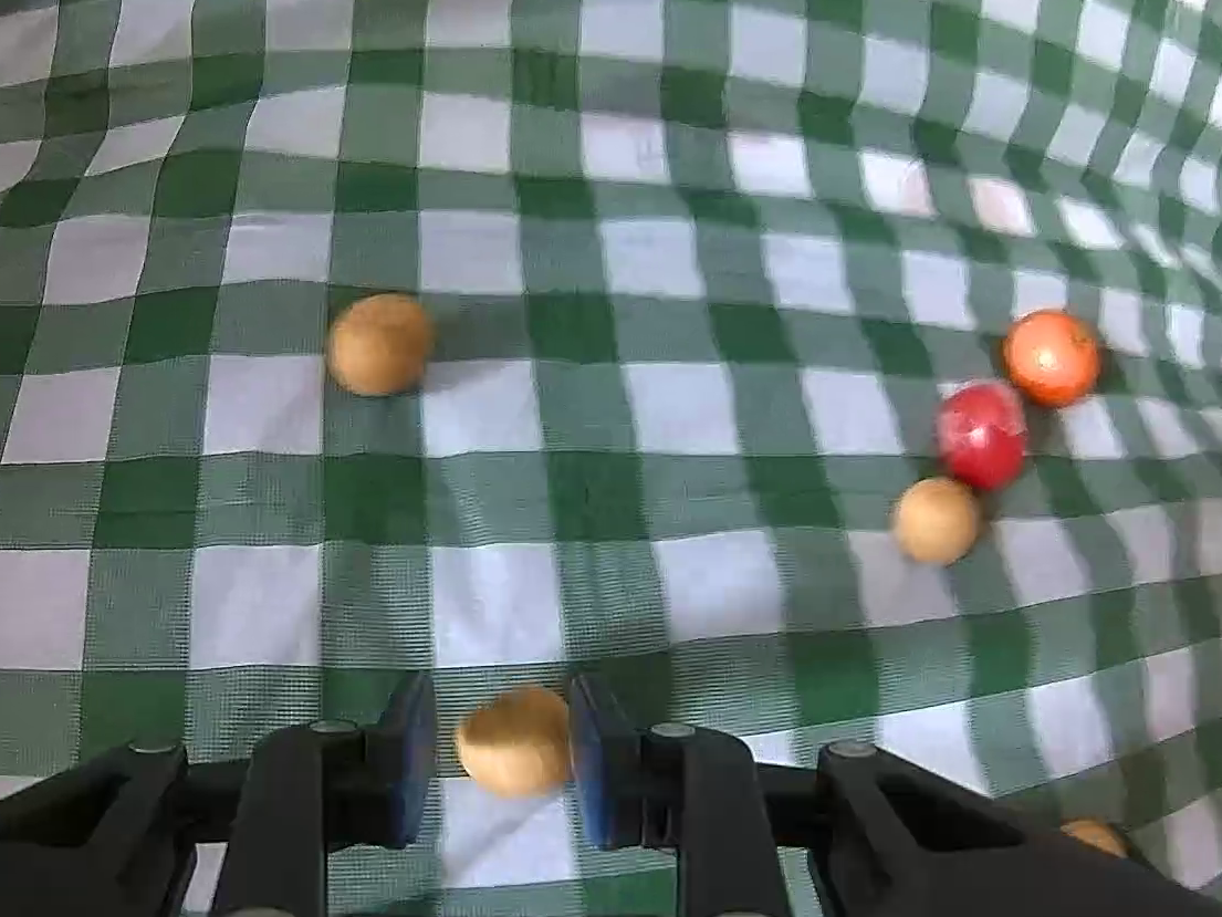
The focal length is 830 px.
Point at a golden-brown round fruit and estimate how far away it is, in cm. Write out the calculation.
Pixel: (378, 345)
Endpoints: (326, 345), (431, 345)
Apparent span = 431 − 326 = 105 px
Real span ≈ 2.8 cm
Depth = focal length × real span / apparent span = 830 × 2.8 / 105 = 22.1 cm
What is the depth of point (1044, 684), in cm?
20.4
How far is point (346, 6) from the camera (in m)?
0.257
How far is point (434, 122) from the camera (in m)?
0.266
